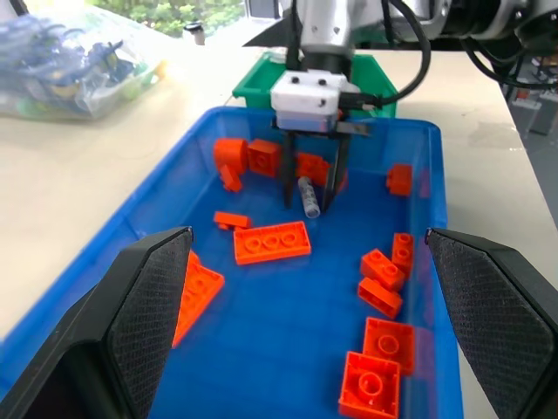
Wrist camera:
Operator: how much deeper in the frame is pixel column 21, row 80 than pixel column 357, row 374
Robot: 254 millimeters
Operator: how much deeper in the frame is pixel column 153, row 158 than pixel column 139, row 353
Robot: 332 millimeters
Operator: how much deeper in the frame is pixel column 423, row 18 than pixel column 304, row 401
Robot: 66 millimeters
